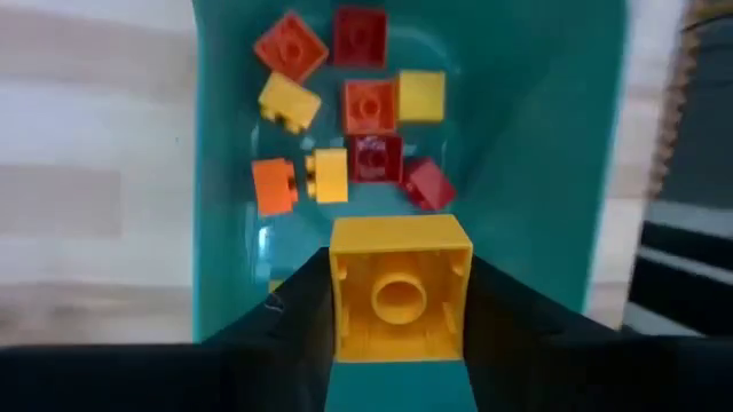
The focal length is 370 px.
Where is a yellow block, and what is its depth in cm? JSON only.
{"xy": [420, 84], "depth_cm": 24.1}
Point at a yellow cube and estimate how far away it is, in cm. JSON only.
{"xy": [401, 256], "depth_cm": 9.2}
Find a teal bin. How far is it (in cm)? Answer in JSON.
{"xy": [528, 53], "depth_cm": 21.3}
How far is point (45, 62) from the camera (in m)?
0.217
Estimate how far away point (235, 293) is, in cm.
23.6
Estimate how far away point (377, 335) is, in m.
0.098
